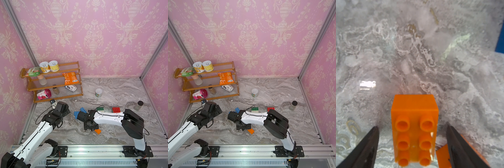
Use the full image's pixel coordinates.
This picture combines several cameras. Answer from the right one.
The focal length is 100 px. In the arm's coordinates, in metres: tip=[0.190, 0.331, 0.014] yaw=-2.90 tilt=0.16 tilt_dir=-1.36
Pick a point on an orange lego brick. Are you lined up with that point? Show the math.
Orange lego brick: at (414, 127)
Where the gripper would land: (412, 132)
Gap right in the picture ≈ 0.001 m
Gap up in the picture ≈ 0.021 m
Picture right, in the arm's axes = (cos(yaw), sin(yaw)) = (cos(-2.90), sin(-2.90)) = (-0.971, -0.239)
Picture up, in the arm's axes = (-sin(yaw), cos(yaw)) = (0.239, -0.971)
Move = gap right × picture right + gap up × picture up = 0.001 × (-0.971, -0.239) + 0.021 × (0.239, -0.971) = (0.004, -0.021) m
Target = tip + move = (0.190, 0.331) + (0.004, -0.021) = (0.194, 0.310) m
Distance to move = √(0.004² + (-0.021)²) = 0.021 m
Lined up (within 0.02 m)? 0.021 ≥ 0.02, so no
